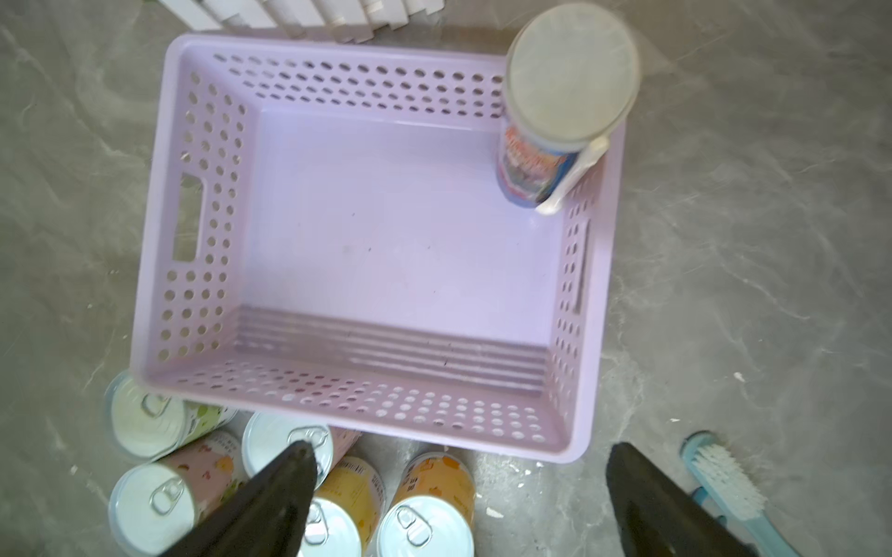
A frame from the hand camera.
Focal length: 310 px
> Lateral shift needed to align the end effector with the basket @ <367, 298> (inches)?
4 in left
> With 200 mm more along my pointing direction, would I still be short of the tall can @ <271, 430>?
no
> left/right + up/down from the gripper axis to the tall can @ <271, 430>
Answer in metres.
0.15 m left, 0.13 m down
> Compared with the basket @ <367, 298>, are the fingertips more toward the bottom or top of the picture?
bottom
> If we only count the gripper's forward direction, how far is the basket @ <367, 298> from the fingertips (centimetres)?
20 cm
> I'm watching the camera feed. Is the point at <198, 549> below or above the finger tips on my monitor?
below
